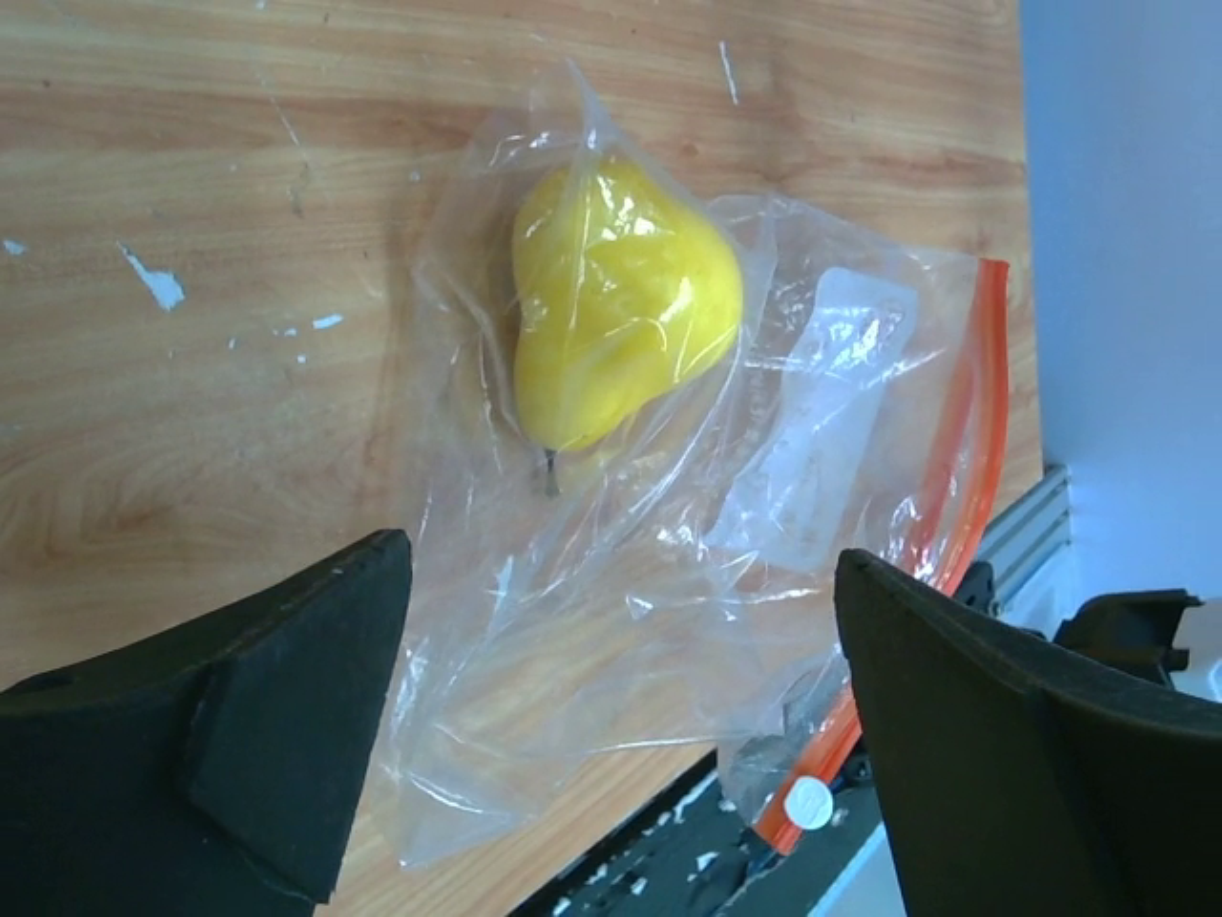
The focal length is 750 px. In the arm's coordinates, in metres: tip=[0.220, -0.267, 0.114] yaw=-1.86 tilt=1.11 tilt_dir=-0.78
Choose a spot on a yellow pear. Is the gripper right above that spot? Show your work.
Yellow pear: at (625, 276)
Going straight down, the gripper lands at: (381, 530)
Error right in the image: about 0.039 m
Error up in the image: about 0.074 m
Image right, in the arm's axes = (cos(yaw), sin(yaw)) = (cos(-1.86), sin(-1.86)) = (-0.285, -0.958)
Image up, in the arm's axes = (-sin(yaw), cos(yaw)) = (0.958, -0.285)
Move = error right * image right + error up * image up = 0.039 * (-0.285, -0.958) + 0.074 * (0.958, -0.285) = (0.060, -0.058) m
Target = tip + move = (0.220, -0.267) + (0.060, -0.058) = (0.280, -0.325) m
Length of the move = sqrt(0.060^2 + (-0.058)^2) = 0.083 m
Lined up (within 0.02 m)? 0.083 >= 0.02, so no
